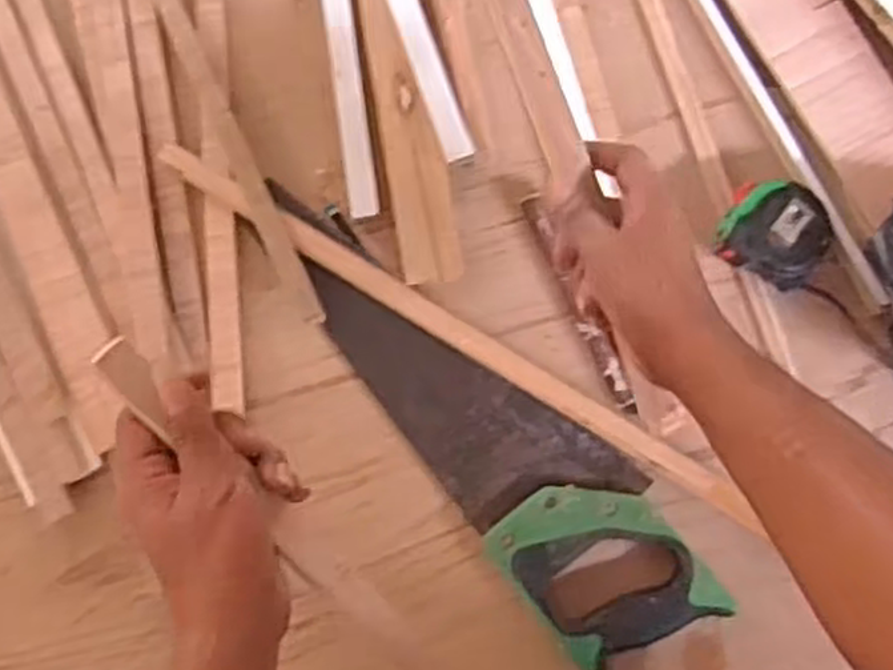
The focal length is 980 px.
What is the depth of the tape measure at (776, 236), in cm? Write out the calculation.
Edges: (733, 205), (826, 262)
Real span ≈ 7.8 cm
Span in pixels = √((826 - 733)² + (262 - 205)²) = 109 px
Depth = focal length · real span / span in pixels = 980 · 7.8 / 109 = 70.1 cm
